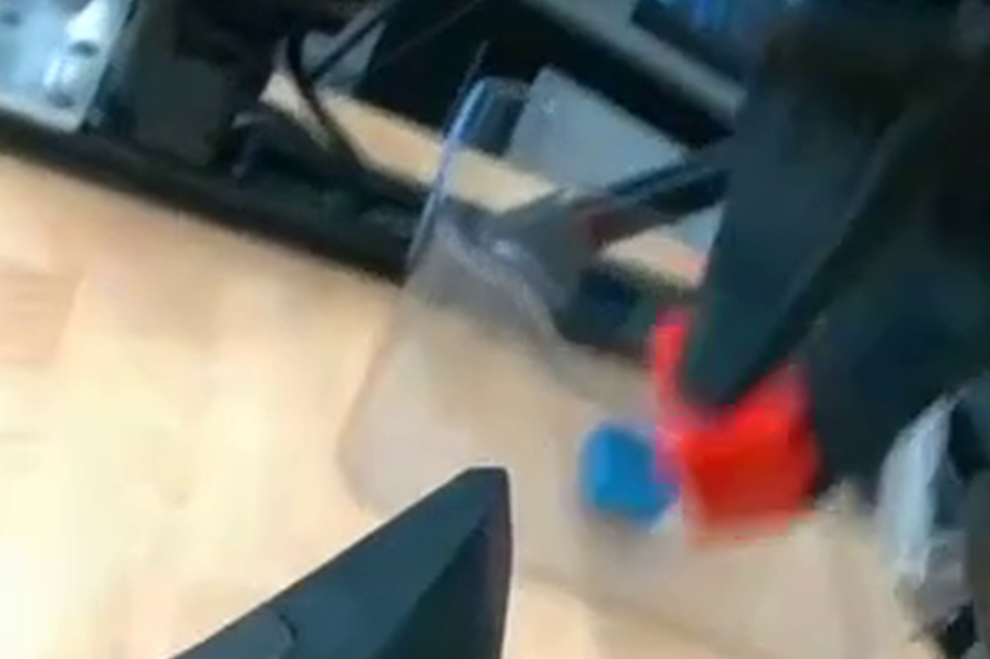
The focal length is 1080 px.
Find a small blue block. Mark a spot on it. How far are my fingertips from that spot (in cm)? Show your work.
Where the fingertips would meet: pixel (737, 536), depth ≈ 11.0 cm
Small blue block: pixel (624, 488), depth ≈ 43.6 cm
Ahead = object depth − fingertip depth = 43.6 − 11.0 = 32.6 cm
Right of the fingertips ≈ -1.6 cm
Down from the fingertips ≈ 3.8 cm
Straight-line distance = √(ahead² + right² + down²) = √(32.6² + (-1.6)² + 3.8²) = 32.9 cm
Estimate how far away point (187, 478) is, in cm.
33.8
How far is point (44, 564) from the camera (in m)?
0.287
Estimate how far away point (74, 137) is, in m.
0.416
